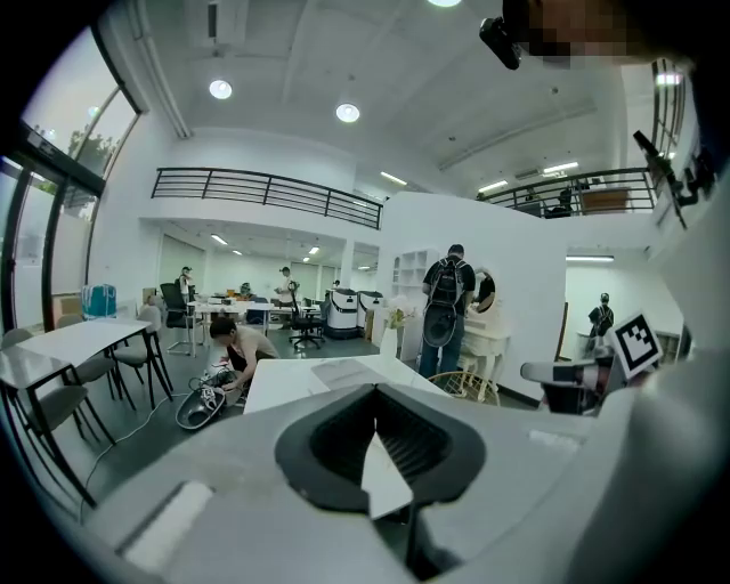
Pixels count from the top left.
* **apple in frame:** N.
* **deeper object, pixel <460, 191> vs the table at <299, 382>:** Pixel <460, 191>.
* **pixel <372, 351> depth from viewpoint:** 288 centimeters.
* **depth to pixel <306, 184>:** 352 centimeters.
